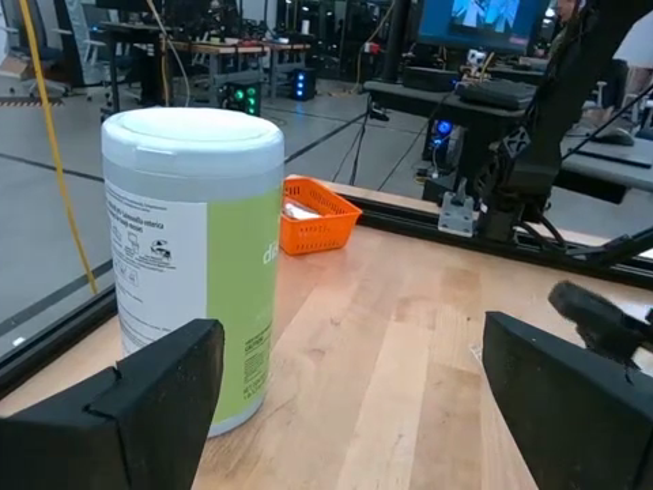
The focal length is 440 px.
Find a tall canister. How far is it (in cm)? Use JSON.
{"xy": [193, 158], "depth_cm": 22.4}
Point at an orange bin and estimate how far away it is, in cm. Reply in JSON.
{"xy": [321, 233], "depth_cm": 58.0}
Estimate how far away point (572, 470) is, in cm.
7.5
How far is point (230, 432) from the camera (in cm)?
32.7
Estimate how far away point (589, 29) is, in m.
0.455
